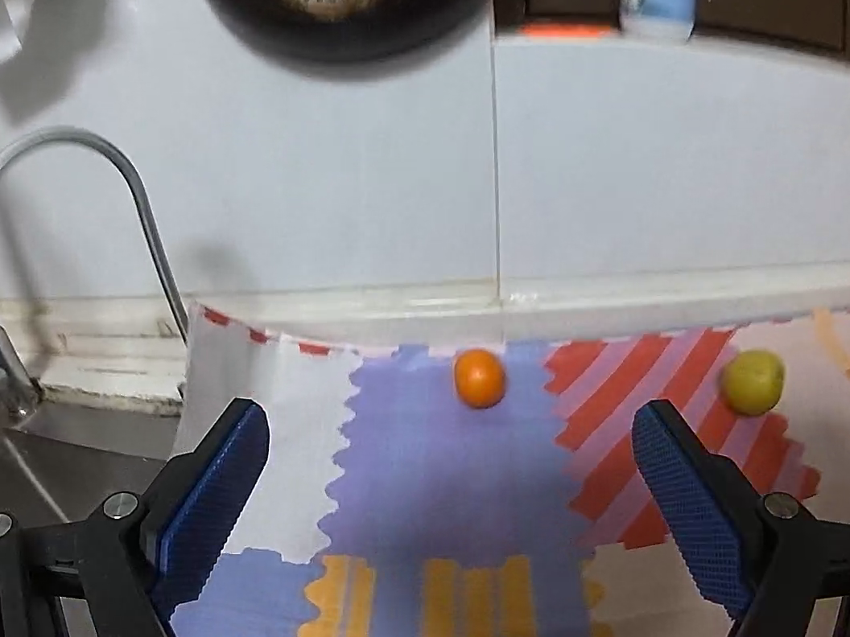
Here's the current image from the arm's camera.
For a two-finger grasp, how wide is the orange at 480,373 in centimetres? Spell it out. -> Four centimetres.
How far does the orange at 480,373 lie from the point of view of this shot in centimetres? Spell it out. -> Thirty-four centimetres.
